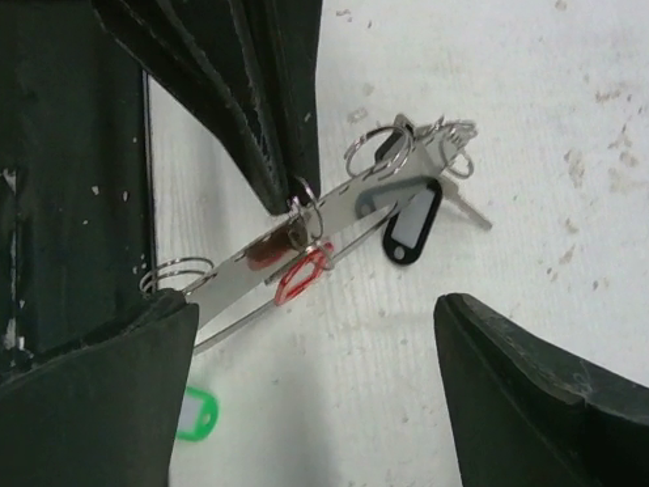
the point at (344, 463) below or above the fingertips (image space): Below
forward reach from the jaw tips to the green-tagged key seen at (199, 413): 2.4 cm
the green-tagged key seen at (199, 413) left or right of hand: Left
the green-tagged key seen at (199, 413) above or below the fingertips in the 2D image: Below
